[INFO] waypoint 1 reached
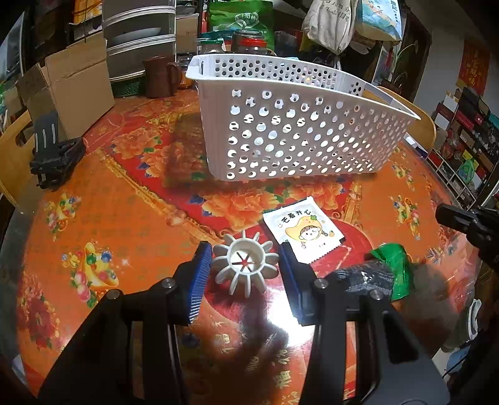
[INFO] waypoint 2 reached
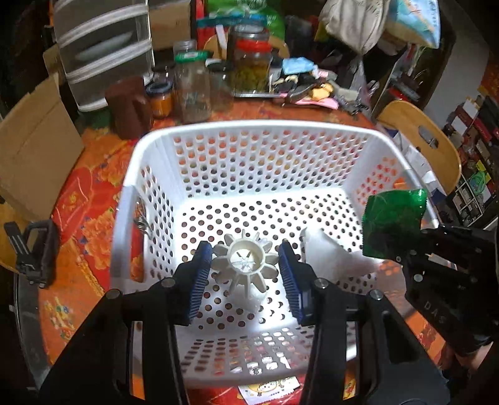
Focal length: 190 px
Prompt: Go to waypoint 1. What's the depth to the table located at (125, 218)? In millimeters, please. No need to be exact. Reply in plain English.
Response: Close to 177mm.

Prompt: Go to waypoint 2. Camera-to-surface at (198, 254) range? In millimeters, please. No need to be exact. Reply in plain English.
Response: The camera is 102mm from the surface at (198, 254).

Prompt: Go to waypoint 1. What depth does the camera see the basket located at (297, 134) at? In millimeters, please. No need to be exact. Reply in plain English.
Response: Its depth is about 167mm.

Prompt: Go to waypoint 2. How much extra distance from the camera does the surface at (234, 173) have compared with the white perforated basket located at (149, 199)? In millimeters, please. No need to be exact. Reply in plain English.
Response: The surface at (234, 173) sits 67mm further back.

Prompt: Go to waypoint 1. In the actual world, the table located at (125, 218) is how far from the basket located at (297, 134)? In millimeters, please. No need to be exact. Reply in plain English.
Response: 195mm or so.

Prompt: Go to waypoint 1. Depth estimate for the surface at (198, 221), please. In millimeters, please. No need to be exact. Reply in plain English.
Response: 185mm.

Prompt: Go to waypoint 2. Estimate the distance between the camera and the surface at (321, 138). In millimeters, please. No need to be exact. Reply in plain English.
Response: It's 209mm away.

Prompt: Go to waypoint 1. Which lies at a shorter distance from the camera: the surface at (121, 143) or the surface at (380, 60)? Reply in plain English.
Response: the surface at (121, 143)

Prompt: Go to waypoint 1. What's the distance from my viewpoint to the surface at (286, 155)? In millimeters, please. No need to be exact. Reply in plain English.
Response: It's about 186mm away.

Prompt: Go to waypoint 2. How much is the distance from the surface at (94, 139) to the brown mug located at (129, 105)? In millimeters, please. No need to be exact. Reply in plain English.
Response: Close to 158mm.

